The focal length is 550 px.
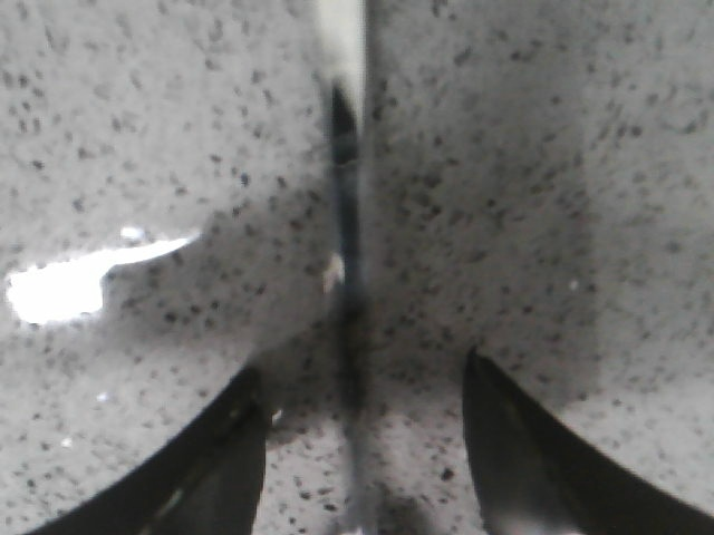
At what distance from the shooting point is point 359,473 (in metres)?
0.132

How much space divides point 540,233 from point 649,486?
2.28 inches

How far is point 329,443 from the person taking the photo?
0.129 meters

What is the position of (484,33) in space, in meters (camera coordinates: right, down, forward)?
(0.025, -0.041, 0.104)

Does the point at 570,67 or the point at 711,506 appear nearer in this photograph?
the point at 570,67

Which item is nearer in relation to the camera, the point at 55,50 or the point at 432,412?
the point at 55,50

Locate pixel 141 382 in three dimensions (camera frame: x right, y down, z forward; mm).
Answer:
(-46, 28, 121)

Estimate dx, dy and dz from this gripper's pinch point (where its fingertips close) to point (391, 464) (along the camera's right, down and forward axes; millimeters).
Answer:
(6, 18, 15)

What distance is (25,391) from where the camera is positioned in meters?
0.120

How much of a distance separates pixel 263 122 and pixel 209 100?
0.035 feet

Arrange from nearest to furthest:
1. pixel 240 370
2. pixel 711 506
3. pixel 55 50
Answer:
pixel 55 50, pixel 240 370, pixel 711 506

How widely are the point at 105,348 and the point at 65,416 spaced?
0.063 feet

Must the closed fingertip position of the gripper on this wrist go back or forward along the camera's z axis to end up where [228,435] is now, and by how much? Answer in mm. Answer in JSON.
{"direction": "back", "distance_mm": 30}

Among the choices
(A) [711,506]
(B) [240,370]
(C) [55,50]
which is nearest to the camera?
(C) [55,50]

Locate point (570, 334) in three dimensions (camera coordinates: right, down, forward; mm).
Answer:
(49, 18, 125)

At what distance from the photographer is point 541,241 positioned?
0.117 metres

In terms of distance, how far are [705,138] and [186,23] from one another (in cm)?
10.4

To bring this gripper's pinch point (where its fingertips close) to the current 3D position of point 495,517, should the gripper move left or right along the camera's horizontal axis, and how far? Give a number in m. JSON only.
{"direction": "right", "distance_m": 0.022}

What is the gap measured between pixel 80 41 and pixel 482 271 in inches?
3.52

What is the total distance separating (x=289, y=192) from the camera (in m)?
0.110

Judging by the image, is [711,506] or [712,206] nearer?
[712,206]

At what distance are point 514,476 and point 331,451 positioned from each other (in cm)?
5.7

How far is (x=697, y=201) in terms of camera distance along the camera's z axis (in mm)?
117

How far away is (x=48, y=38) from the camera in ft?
0.325

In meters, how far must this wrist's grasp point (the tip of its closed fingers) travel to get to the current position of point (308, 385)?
0.015

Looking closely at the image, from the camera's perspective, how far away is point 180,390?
4.81 inches

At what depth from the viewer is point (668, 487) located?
14.0 centimetres
